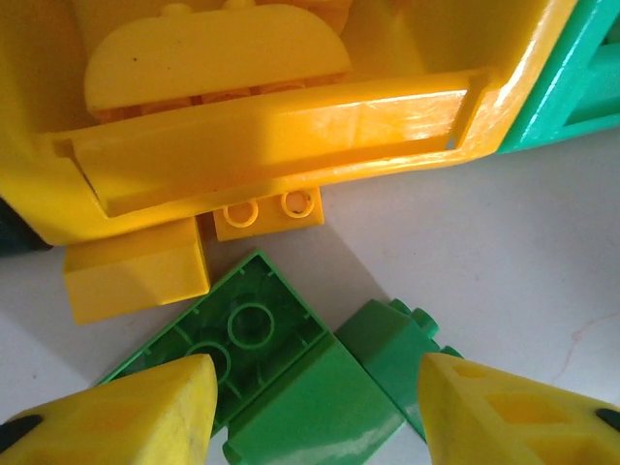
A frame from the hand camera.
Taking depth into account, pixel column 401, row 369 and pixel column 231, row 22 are 9.9 centimetres apart.
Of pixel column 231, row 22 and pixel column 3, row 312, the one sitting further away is pixel column 3, row 312.
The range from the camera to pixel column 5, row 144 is 6.5 centimetres.
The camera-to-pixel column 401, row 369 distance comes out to 10.5 centimetres.
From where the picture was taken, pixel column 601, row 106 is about 10.8 centimetres away.
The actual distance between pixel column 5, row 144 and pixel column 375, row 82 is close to 7.3 centimetres.
